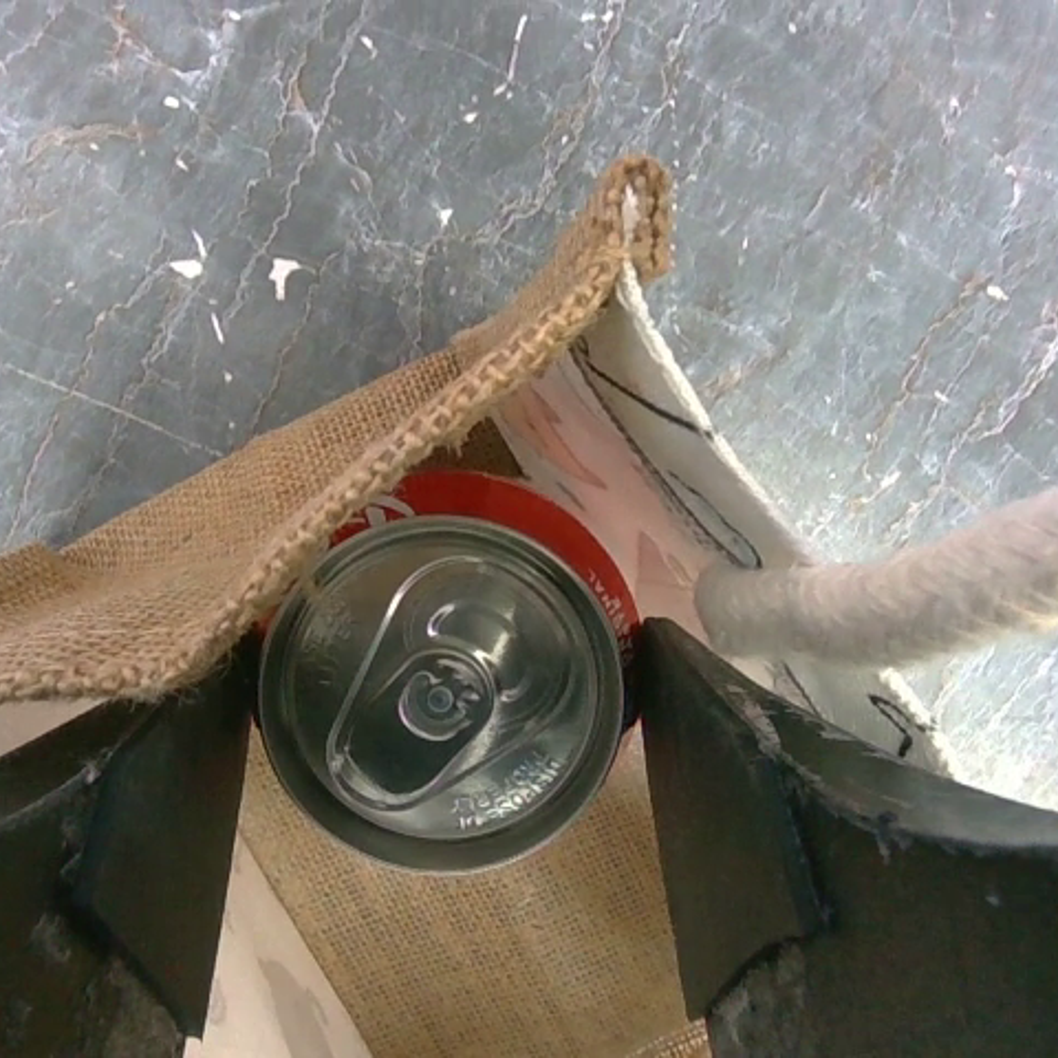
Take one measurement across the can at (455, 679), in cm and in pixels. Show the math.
True span ≈ 5.8 cm
Edges: (331, 832), (579, 527)
Apparent span = √((579 − 331)² + (832 − 527)²) = 393 px
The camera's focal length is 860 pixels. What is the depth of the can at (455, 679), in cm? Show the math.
Depth = focal length × true span ÷ apparent span = 860 × 5.8 ÷ 393 = 12.7 cm
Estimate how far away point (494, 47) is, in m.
0.224
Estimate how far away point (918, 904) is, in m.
0.057
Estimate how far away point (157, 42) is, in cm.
22.0
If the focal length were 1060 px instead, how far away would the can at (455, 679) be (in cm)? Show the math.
Depth = focal length × true span ÷ apparent span = 1060 × 5.8 ÷ 393 = 15.6 cm
